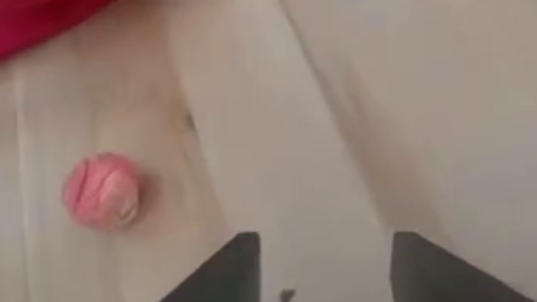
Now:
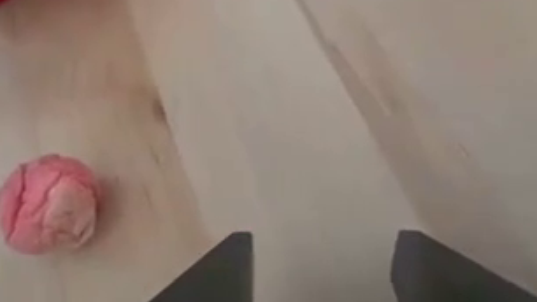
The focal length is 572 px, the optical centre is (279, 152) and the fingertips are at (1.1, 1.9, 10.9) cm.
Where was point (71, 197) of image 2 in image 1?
[120, 186]
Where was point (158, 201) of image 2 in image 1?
[187, 192]
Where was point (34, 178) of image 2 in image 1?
[93, 170]
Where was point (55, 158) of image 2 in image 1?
[109, 155]
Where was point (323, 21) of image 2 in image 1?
[315, 52]
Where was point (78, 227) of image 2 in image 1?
[125, 209]
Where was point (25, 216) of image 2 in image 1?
[87, 199]
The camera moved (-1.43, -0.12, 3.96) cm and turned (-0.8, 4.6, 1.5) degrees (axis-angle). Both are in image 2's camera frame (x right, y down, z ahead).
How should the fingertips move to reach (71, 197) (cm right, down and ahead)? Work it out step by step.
Same point in image 1: (120, 186)
Lens distortion: small
Corrected for the turn = (120, 186) rotated by (0.8, -4.6, -1.5) degrees = (70, 184)
Disparity in y = 184 - 197 = -13 px
Pixels from centre = 184 - 152 = 32 px
Depth = (focal length * move down - pixels from centre * move ahead) / disparity = (572 * (-0.12) - 32 * 3.96) / (-13) = (-68.64 - 126.72) / (-13) = -195.36 / (-13) = 15.0 cm
Right of the camera = (x - centre x) * depth / focal length = (71 - 279) * 15.0 / 572 = -5.5 cm
Down from the camera = (y - centre y) * depth / focal length = (197 - 152) * 15.0 / 572 = 1.2 cm
From the fingertips = (right, down, depth) - fingertips = (-5.5, 1.2, 15.0) - (1.1, 1.9, 10.9) = (-6.6, -0.7, 4.1) cm
Between the fingers? no
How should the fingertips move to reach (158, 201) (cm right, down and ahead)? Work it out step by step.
Same point in image 1: (187, 192)
Lens distortion: small
Corrected for the turn = (187, 192) rotated by (0.8, -4.6, -1.5) degrees = (140, 188)
Disparity in x = 140 - 158 = -18 px
Pixels from centre = 140 - 279 = -139 px
Depth = (focal length * move right - pixels from centre * move ahead) / disparity = (572 * (-1.43) - (-139) * 3.96) / (-18) = (-817.96 - (-550.44)) / (-18) = -267.52 / (-18) = 14.9 cm
Right of the camera = (x - centre x) * depth / focal length = (158 - 279) * 14.9 / 572 = -3.2 cm
Down from the camera = (y - centre y) * depth / focal length = (201 - 152) * 14.9 / 572 = 1.3 cm
From the fingertips = (right, down, depth) - fingertips = (-3.2, 1.3, 14.9) - (1.1, 1.9, 10.9) = (-4.3, -0.6, 4.0) cm
Between the fingers? no
